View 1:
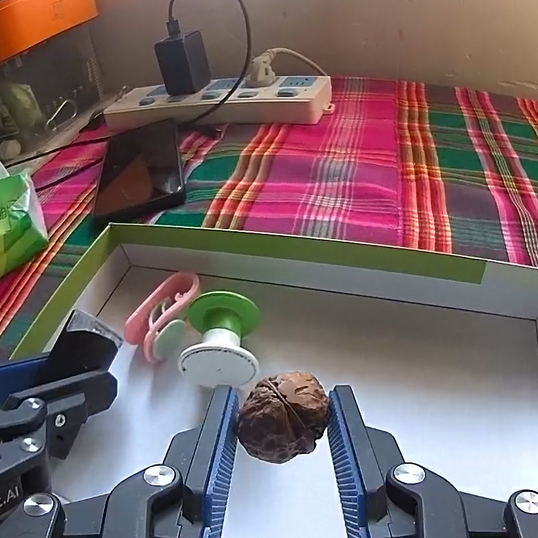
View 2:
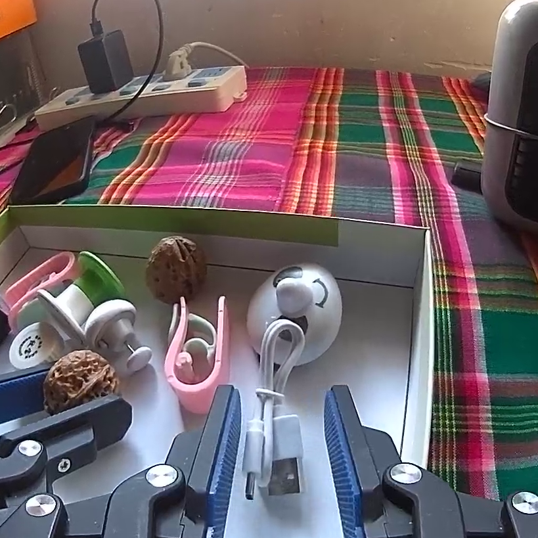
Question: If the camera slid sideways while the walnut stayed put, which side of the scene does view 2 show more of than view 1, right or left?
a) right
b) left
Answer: a) right

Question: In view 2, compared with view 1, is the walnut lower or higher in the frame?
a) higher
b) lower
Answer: a) higher

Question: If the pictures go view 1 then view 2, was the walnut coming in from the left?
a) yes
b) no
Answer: b) no

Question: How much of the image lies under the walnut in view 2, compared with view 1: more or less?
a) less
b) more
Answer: b) more

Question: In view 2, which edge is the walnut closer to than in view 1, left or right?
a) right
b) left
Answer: b) left

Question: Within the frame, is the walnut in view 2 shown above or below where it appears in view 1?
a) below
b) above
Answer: b) above

